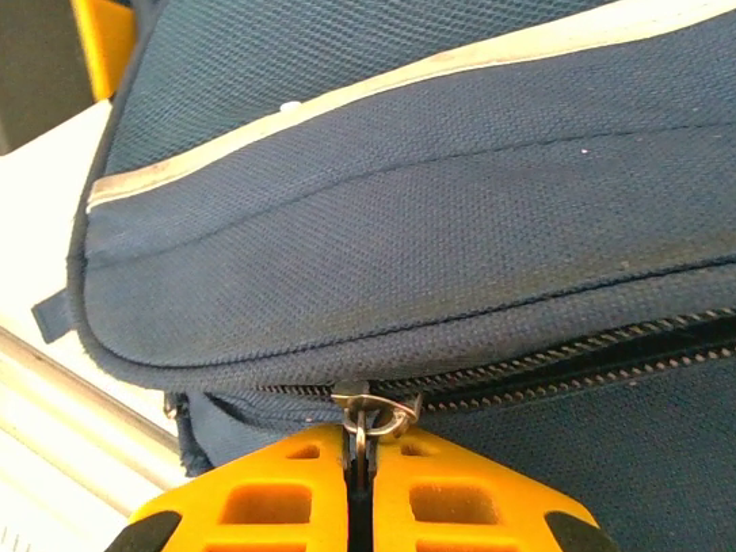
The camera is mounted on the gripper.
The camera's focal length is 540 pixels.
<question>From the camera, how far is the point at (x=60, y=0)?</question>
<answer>16.1 cm</answer>
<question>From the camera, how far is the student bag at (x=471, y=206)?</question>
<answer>8.3 cm</answer>
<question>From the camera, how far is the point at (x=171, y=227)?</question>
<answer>10.4 cm</answer>
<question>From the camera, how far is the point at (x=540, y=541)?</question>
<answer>5.9 cm</answer>
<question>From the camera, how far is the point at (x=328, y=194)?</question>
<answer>9.1 cm</answer>
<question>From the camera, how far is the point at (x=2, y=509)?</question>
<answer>34.6 cm</answer>
